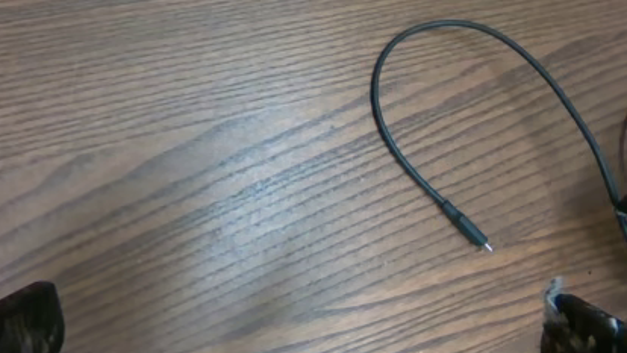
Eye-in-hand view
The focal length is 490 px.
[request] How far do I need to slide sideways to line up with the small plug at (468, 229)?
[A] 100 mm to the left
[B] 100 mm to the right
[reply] B
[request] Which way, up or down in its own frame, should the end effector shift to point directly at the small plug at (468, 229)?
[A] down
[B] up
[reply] A
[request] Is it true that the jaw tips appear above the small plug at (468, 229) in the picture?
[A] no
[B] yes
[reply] A
